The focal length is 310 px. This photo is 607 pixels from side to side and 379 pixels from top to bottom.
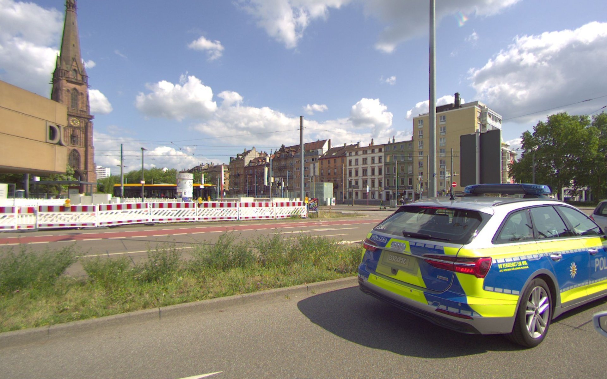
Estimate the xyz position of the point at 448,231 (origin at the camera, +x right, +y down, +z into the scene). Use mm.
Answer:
(1535, 410, 3355)

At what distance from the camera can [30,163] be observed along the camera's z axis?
19576mm

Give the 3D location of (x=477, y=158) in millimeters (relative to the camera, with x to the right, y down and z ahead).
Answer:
(5211, -967, 9435)

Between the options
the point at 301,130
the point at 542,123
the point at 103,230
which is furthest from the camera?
the point at 542,123

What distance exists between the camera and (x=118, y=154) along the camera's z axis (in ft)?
114

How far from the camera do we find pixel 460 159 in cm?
994

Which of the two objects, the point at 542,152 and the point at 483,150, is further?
the point at 542,152

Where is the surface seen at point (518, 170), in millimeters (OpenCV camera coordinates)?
(48682, -4790, 71310)

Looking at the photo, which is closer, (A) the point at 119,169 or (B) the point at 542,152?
(A) the point at 119,169

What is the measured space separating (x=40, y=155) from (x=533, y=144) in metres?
89.3

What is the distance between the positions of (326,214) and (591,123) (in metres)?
81.1

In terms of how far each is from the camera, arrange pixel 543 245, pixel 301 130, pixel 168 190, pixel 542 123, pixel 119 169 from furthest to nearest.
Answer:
pixel 542 123 > pixel 168 190 > pixel 119 169 > pixel 301 130 > pixel 543 245

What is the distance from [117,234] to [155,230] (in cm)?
126

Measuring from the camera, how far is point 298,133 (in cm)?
2298

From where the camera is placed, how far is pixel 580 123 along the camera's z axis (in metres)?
70.9

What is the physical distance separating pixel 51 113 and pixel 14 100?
2770 millimetres

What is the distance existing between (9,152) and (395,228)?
77.3 feet

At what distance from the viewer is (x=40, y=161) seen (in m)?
20.3

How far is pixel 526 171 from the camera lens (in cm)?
7425

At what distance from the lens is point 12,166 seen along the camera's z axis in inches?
748

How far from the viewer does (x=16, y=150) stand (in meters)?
18.7

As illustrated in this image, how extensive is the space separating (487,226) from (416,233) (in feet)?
2.22

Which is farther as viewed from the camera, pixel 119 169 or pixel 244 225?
pixel 119 169
